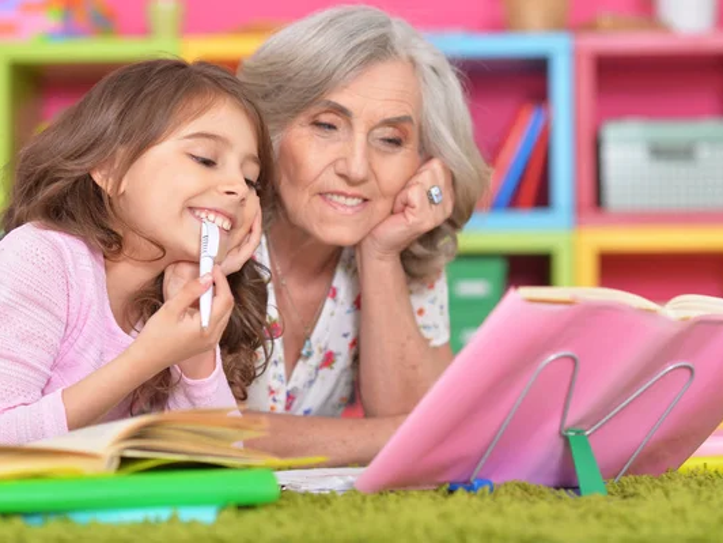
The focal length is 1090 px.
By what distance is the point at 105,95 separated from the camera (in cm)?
123

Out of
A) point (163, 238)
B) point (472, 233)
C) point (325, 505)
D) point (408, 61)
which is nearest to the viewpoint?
point (325, 505)

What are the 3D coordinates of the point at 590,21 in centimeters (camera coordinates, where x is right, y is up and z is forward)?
(65, 71, 309)

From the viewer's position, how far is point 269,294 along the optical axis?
1.64 metres

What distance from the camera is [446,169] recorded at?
1.70 meters

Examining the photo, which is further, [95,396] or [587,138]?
[587,138]

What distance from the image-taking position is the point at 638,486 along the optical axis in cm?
83

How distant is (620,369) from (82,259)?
0.60 m

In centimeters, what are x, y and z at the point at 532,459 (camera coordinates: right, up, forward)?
(13, -15, 85)

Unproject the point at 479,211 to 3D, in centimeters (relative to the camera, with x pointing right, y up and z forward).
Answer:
(29, 15, 268)

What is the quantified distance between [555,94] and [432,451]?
2.26m

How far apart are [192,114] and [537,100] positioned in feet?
7.33

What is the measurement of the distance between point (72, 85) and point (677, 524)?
2932mm

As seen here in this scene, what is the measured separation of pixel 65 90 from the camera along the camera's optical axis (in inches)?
129

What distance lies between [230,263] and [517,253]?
1.90m

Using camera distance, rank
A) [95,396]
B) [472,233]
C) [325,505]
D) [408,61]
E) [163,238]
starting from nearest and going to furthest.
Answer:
[325,505] → [95,396] → [163,238] → [408,61] → [472,233]

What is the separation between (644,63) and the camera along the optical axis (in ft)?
10.6

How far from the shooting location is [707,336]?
819 mm

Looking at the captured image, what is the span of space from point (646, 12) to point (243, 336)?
2284mm

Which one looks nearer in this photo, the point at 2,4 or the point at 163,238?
the point at 163,238

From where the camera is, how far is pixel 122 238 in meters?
1.19

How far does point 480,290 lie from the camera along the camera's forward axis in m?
2.89

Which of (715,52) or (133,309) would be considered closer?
(133,309)
